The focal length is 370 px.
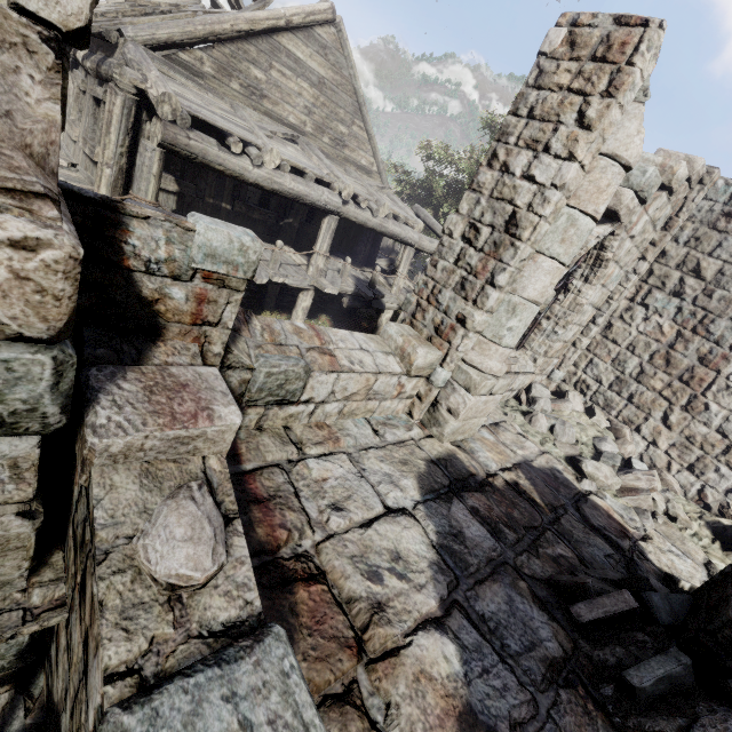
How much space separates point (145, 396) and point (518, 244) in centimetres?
452

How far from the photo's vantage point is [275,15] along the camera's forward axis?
866 centimetres

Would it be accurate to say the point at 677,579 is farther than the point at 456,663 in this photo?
Yes

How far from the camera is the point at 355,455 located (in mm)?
4492

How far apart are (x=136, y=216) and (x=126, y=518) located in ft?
5.37

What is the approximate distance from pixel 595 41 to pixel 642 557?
6.83 m

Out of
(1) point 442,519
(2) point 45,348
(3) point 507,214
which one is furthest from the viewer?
(3) point 507,214

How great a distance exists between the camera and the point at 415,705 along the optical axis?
2502mm

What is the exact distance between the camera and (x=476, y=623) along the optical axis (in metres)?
3.24

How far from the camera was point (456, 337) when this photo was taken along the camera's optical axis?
5.33 m

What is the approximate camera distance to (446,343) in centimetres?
545

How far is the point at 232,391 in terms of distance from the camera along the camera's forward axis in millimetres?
3619

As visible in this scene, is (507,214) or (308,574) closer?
(308,574)

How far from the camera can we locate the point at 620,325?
28.4 ft

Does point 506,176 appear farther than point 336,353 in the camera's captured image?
Yes

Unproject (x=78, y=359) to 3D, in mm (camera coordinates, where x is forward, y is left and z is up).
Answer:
(2340, 1839, 40)

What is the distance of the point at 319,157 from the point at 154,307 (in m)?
9.50

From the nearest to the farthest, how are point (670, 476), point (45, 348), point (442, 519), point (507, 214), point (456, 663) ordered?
1. point (45, 348)
2. point (456, 663)
3. point (442, 519)
4. point (507, 214)
5. point (670, 476)

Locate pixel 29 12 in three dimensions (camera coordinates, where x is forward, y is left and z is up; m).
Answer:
(1.42, 1.31, 1.38)

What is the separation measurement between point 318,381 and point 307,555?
185cm

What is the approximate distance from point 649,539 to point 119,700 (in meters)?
7.45

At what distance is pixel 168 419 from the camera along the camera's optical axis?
2006 mm

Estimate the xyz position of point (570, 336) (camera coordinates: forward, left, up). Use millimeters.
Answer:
(8703, -4855, 694)
